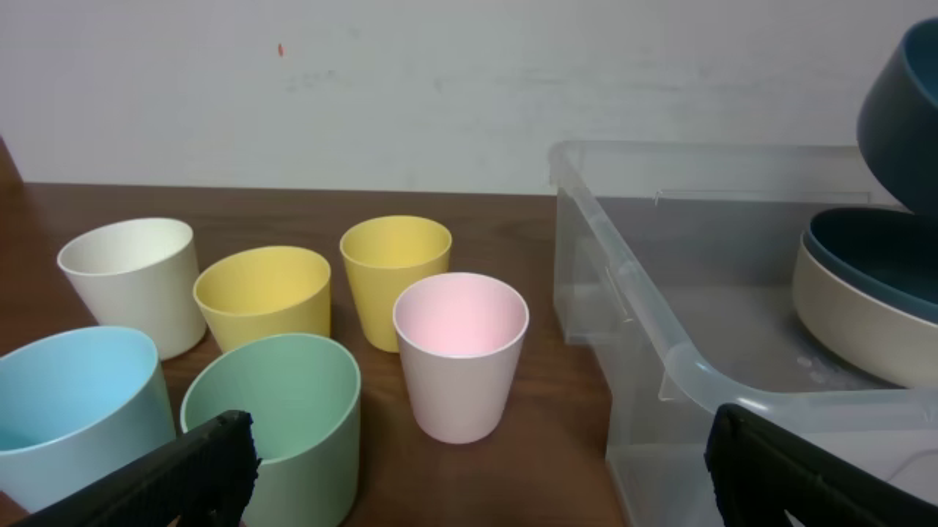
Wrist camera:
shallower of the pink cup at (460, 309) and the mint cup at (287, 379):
the mint cup
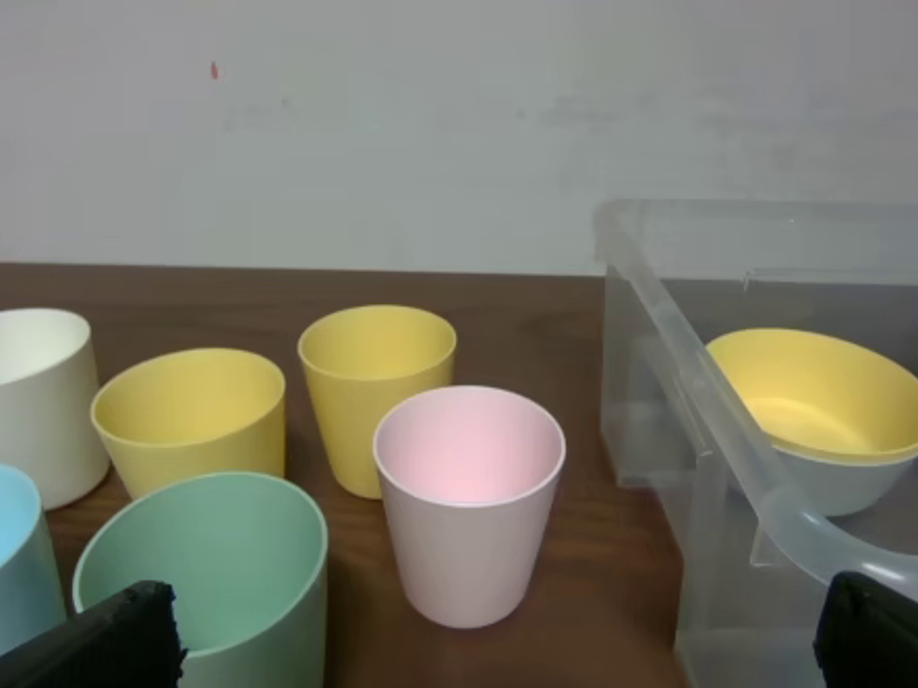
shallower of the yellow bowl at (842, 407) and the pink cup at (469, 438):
the pink cup
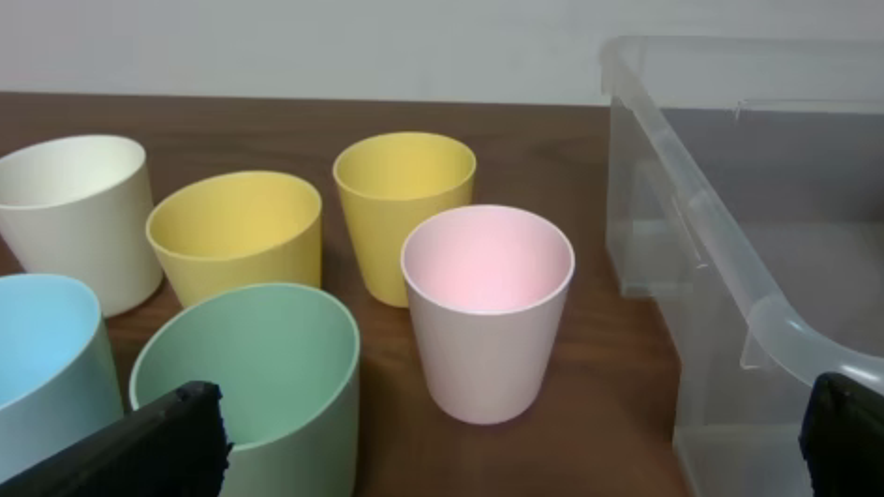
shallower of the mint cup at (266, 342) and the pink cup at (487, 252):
the mint cup
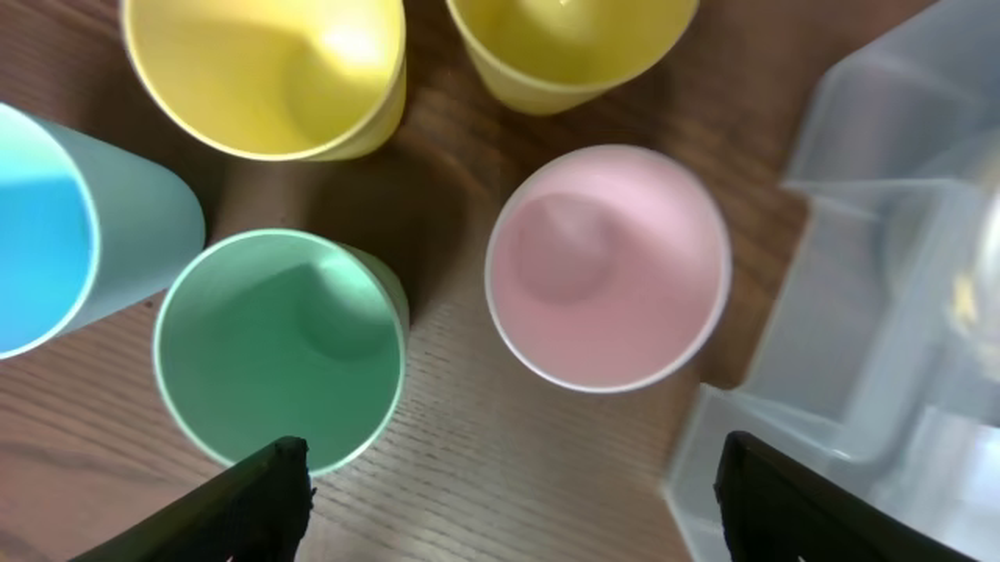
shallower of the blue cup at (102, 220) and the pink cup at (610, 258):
the blue cup
